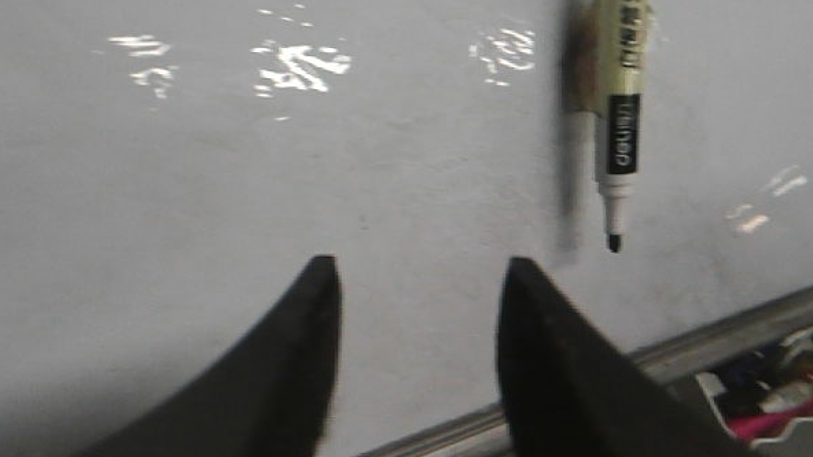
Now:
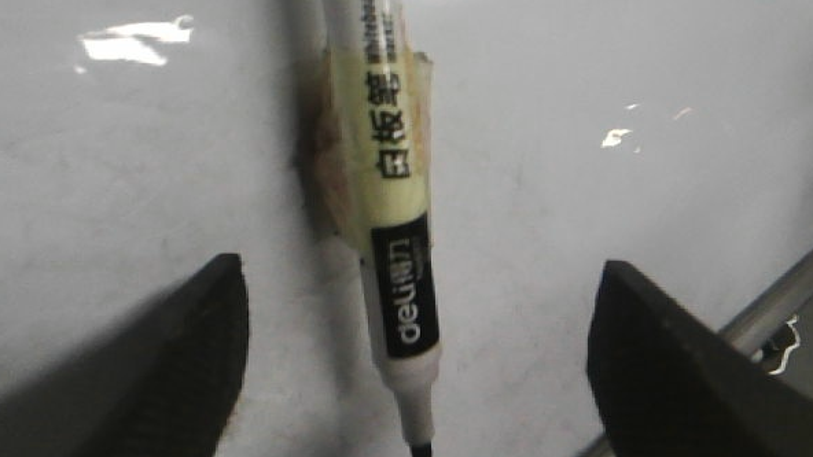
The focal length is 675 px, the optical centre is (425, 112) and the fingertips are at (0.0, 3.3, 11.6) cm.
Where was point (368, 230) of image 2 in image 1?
[607, 95]
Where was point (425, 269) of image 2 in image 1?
[637, 126]
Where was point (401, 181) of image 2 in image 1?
[632, 70]
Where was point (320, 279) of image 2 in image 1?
[563, 137]
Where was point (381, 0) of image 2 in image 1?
out of view
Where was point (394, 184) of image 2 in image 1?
[628, 71]
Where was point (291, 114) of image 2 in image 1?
[564, 35]
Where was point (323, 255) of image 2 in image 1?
[567, 123]
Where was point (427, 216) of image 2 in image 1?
[641, 98]
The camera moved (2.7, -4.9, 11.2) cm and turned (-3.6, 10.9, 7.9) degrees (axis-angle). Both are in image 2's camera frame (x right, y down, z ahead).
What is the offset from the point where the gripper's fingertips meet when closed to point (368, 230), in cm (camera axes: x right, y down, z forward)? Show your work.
Match in image 1: (607, 95)
Lens distortion: small
Corrected for the turn = (607, 95) rotated by (3.6, -10.9, -7.9) degrees = (469, 38)
Disparity in y = 38 - 230 = -192 px
Pixels from centre = 38 - 112 = -74 px
Depth = (focal length * move down - pixels from centre * move ahead) / disparity = (675 * (-4.9) - (-74) * 11.2) / (-192) = (-3307.5 - (-828.8)) / (-192) = -2478.7 / (-192) = 12.9 cm
Right of the camera = (x - centre x) * depth / focal length = (368 - 425) * 12.9 / 675 = -1.1 cm
Down from the camera = (y - centre y) * depth / focal length = (230 - 112) * 12.9 / 675 = 2.3 cm
From the fingertips = (right, down, depth) - fingertips = (-1.1, 2.3, 12.9) - (0.0, 3.3, 11.6) = (-1.1, -1.0, 1.3) cm
Would closing now pinch that exact spot? no
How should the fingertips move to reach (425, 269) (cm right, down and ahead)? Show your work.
Match in image 1: (637, 126)
Lens distortion: small
Corrected for the turn = (637, 126) rotated by (3.6, -10.9, -7.9) degrees = (500, 64)
Disparity in y = 64 - 269 = -205 px
Pixels from centre = 64 - 112 = -48 px
Depth = (focal length * move down - pixels from centre * move ahead) / disparity = (675 * (-4.9) - (-48) * 11.2) / (-205) = (-3307.5 - (-537.6)) / (-205) = -2769.9 / (-205) = 13.5 cm
Right of the camera = (x - centre x) * depth / focal length = (425 - 425) * 13.5 / 675 = 0.0 cm
Down from the camera = (y - centre y) * depth / focal length = (269 - 112) * 13.5 / 675 = 3.1 cm
From the fingertips = (right, down, depth) - fingertips = (0.0, 3.1, 13.5) - (0.0, 3.3, 11.6) = (0.0, -0.2, 1.9) cm
Would closing now pinch that exact spot? no
